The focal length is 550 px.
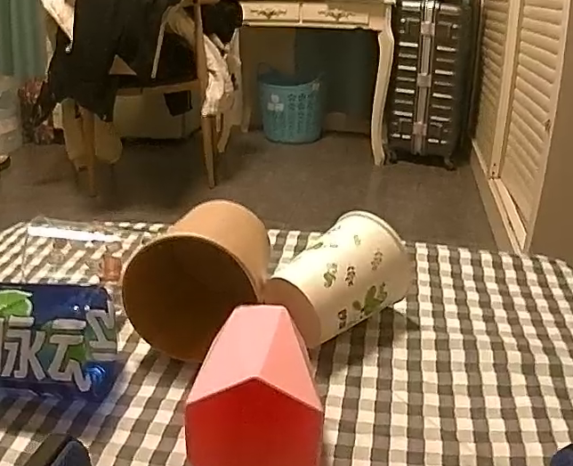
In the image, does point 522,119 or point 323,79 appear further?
point 323,79

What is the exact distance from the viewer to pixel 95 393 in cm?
29.3

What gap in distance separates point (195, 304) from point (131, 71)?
1.473 m

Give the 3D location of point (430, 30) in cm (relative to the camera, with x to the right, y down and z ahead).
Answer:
(56.2, -82.2, 205.3)

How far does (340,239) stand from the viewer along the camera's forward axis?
0.359 m

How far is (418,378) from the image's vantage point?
1.061 ft

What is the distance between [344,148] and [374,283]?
2218mm

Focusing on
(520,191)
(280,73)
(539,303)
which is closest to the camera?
(539,303)

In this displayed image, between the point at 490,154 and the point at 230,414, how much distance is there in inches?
74.67

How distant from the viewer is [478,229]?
1736 millimetres

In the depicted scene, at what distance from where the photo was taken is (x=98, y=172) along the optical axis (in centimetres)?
209.0

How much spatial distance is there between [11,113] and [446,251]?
268.0 cm

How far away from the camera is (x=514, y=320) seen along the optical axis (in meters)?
0.374

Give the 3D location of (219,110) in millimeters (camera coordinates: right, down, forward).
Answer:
(-239, -435, 1903)

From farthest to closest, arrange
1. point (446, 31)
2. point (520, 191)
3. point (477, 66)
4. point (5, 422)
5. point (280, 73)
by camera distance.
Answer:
point (280, 73) > point (477, 66) > point (446, 31) > point (520, 191) > point (5, 422)

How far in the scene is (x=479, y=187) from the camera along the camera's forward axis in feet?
6.790

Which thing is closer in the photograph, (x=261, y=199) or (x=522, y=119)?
(x=522, y=119)

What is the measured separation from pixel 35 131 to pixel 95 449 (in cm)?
278.3

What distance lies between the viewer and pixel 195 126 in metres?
2.532

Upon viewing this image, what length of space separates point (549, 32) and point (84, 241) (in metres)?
1.324

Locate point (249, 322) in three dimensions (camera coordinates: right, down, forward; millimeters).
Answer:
(-19, 45, 272)

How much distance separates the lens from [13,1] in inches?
114.28

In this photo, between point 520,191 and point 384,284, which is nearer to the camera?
point 384,284
